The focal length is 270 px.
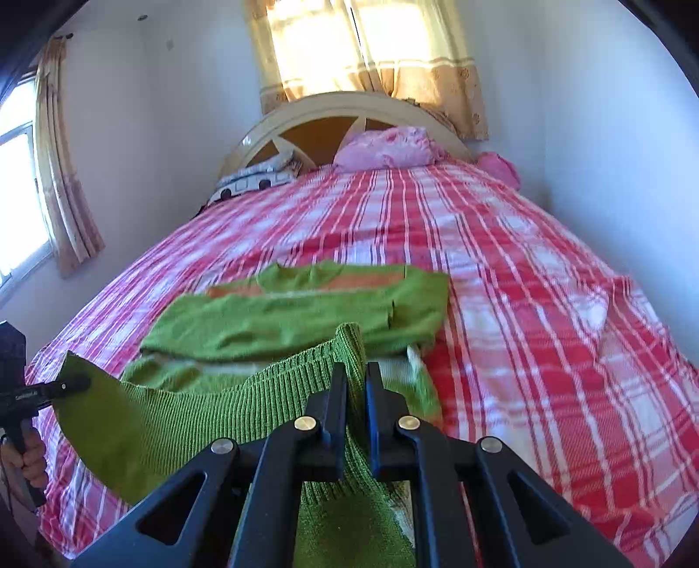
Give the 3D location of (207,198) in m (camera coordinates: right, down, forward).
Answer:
(-1.268, -0.906, 1.980)

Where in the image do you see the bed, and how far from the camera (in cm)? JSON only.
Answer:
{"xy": [524, 271], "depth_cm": 34.9}

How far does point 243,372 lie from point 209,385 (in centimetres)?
4.5

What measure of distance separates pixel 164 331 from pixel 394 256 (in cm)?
39.8

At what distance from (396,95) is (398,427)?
194.3 cm

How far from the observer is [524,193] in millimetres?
1485

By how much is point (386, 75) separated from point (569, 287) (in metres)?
1.801

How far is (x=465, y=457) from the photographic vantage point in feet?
0.213

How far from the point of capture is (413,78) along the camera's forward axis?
128.2 cm

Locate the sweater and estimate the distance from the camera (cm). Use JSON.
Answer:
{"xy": [297, 315], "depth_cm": 33.4}

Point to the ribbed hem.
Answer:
(245, 393)

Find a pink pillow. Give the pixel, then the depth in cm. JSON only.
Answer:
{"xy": [388, 146], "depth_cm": 124.1}

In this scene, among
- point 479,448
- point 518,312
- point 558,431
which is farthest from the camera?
point 518,312

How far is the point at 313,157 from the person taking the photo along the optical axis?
1698 mm

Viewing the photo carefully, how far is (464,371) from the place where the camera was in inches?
9.14

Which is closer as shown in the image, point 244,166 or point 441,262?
point 441,262

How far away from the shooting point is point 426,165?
1.190 metres

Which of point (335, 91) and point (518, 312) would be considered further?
point (335, 91)

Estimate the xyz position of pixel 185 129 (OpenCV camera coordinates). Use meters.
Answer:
(-1.467, -1.522, 1.653)

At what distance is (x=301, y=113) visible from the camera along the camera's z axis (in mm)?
1519

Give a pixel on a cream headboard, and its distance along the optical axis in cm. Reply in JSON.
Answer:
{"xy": [341, 104], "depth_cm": 144.3}

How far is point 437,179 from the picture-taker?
0.924m
